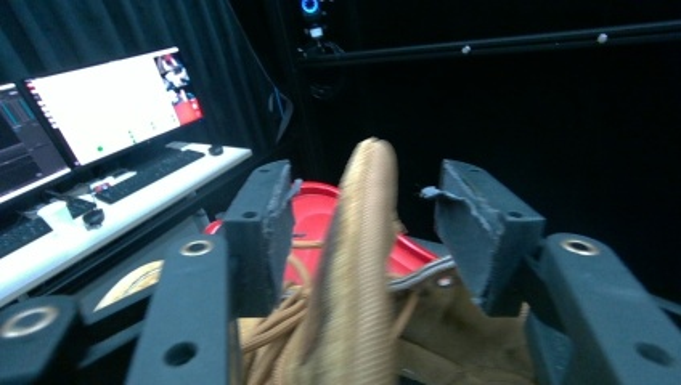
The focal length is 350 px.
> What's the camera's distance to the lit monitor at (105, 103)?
146.4 cm or so.
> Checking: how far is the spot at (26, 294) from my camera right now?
97.9 cm.
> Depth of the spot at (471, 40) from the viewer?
Close to 107.4 cm.
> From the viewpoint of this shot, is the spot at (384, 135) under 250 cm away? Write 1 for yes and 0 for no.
1
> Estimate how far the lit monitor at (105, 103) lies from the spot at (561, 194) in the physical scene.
They're about 180.4 cm apart.
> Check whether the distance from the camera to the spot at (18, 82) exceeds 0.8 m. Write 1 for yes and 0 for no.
1
